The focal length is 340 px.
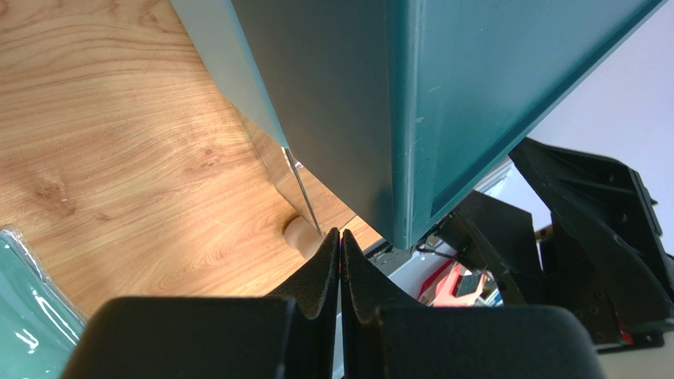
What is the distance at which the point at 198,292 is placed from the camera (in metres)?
0.330

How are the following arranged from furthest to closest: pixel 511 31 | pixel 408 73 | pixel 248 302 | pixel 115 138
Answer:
1. pixel 115 138
2. pixel 511 31
3. pixel 408 73
4. pixel 248 302

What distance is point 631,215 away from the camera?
0.189 metres

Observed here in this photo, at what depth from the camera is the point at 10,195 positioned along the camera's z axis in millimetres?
178

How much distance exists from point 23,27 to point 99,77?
0.107ft

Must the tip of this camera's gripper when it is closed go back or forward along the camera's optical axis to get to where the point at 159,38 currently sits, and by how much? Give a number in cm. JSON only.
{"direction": "forward", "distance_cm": 3.2}

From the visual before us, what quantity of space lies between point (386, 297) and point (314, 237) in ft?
0.884

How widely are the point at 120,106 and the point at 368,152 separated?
161 mm

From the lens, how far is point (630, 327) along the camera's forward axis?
16.8 cm

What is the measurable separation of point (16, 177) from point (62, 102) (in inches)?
1.85

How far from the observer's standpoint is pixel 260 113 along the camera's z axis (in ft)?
0.541

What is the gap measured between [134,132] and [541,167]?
0.240 m

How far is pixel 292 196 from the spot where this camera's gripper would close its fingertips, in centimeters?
19.6

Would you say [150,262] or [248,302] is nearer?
[248,302]

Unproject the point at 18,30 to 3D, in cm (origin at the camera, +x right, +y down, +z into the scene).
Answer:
(-13.8, -6.9, 14.5)

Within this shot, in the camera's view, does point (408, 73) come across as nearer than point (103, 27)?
Yes

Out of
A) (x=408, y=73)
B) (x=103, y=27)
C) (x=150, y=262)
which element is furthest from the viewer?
(x=150, y=262)

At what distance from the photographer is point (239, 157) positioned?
0.267 meters

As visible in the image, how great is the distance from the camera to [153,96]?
19.7 cm

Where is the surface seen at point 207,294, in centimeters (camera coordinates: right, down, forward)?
(-13.4, 10.2, 34.0)

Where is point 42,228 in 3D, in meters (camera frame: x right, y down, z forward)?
(-0.175, 0.021, 0.197)

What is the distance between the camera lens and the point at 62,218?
0.663ft

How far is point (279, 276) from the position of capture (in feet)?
1.366

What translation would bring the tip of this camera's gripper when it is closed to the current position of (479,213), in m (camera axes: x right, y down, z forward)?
(0.100, -0.004, 0.096)

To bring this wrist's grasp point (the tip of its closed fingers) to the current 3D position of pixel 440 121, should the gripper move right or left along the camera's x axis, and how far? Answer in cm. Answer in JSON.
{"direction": "right", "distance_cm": 2.7}

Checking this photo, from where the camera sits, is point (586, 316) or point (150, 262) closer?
point (586, 316)
